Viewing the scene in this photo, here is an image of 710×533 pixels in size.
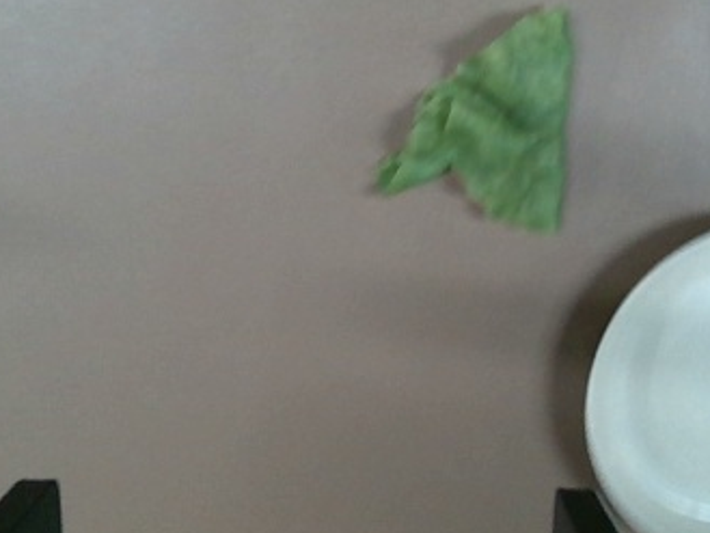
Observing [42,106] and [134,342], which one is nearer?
[42,106]

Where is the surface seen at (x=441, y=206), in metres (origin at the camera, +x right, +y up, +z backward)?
(0.047, 0.033, -0.451)

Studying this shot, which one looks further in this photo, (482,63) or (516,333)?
(516,333)

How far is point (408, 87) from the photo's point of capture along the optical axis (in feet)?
1.431

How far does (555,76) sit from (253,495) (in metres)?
0.285

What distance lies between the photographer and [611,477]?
0.465 m

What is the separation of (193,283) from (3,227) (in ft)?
0.344

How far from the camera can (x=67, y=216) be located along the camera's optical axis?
1.461 feet

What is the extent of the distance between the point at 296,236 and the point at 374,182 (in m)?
0.051

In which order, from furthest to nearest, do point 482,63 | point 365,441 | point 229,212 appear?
point 365,441 → point 229,212 → point 482,63

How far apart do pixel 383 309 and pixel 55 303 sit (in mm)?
178

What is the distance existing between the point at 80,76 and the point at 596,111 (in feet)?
0.893

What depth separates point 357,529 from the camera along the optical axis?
0.493 m

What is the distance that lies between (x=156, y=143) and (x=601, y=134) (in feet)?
0.777

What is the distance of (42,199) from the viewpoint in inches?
17.43

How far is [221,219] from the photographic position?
1.471 ft

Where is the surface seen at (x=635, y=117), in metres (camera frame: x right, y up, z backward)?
(0.150, 0.080, -0.443)

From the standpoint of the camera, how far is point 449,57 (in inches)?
17.07

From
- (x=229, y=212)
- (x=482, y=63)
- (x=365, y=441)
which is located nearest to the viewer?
(x=482, y=63)

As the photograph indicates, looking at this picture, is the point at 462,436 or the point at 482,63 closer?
the point at 482,63

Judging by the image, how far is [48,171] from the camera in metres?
0.439

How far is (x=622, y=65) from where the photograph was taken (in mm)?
436

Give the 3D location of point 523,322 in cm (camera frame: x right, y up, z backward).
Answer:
(9.3, -3.1, -46.7)
